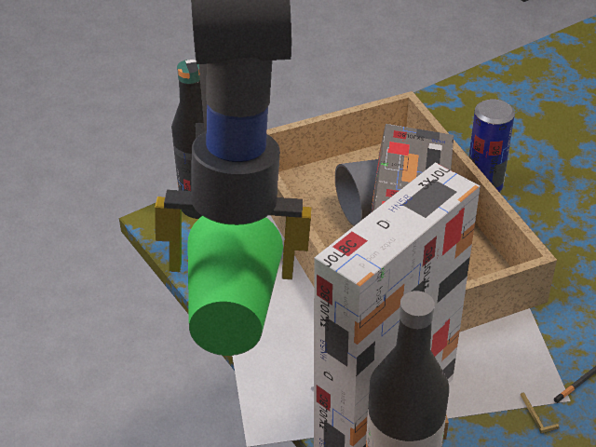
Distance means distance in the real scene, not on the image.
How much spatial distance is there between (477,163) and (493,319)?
0.244 metres

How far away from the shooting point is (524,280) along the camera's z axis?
1.305 meters

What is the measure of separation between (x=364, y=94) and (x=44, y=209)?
0.975m

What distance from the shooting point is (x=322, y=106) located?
3068mm

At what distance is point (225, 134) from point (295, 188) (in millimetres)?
696

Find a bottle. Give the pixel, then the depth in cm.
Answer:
(409, 384), 98.5 cm

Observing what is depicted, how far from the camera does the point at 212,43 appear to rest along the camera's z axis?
0.763 metres

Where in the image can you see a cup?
[231,283]

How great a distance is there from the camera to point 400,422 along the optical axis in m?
1.003

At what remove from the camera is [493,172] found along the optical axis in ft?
4.825

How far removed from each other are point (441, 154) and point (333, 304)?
425 millimetres

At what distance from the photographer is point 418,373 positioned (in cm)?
98.2

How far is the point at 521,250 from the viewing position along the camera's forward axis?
135.8 centimetres

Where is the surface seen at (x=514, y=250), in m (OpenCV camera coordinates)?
(0.277, 0.035, 1.376)

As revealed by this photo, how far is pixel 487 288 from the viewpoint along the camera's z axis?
128.4cm

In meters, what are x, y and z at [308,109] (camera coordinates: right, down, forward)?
(0.030, -0.325, 3.058)

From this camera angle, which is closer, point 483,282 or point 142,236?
point 483,282

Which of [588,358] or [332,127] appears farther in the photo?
[332,127]

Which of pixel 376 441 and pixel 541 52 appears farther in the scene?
pixel 541 52
